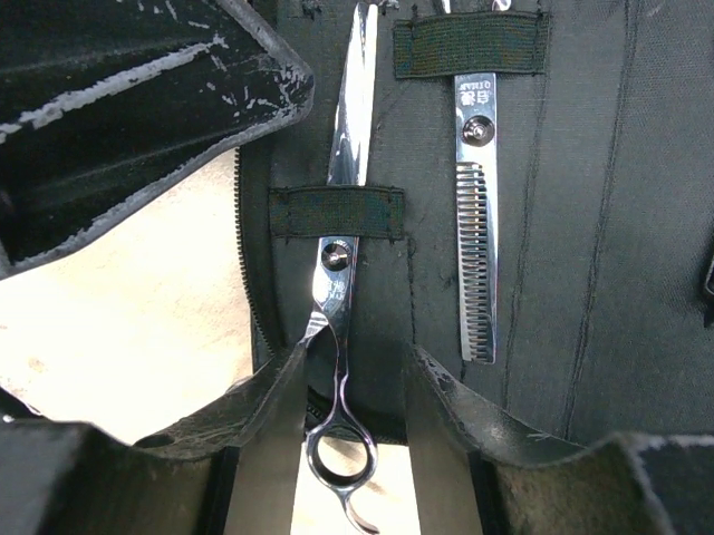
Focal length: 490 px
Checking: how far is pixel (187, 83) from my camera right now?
9.1 cm or so.
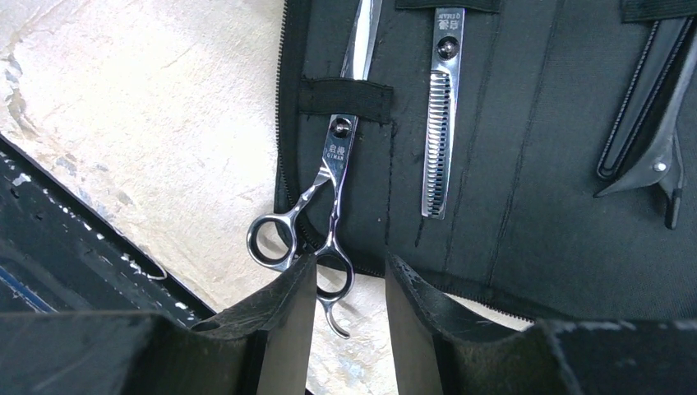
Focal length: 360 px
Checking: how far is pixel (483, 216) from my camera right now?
15.7 cm or so.
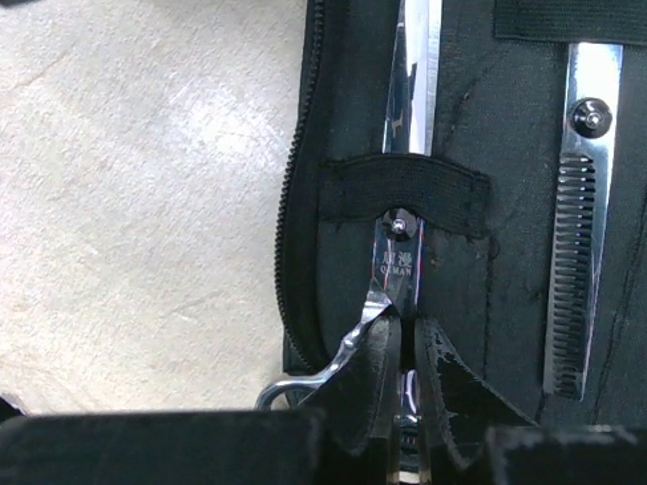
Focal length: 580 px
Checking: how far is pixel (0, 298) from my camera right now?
18.5 cm or so.
